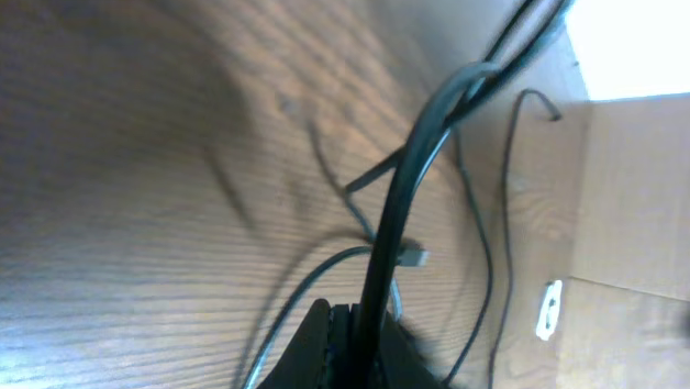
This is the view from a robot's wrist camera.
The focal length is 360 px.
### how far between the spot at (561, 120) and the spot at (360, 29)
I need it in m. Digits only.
0.53

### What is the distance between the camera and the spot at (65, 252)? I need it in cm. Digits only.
11

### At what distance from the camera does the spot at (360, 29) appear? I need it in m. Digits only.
0.20

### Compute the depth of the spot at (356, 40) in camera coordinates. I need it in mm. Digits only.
200

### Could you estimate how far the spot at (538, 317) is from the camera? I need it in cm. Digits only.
60

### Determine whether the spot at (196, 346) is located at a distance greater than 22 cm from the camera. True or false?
false

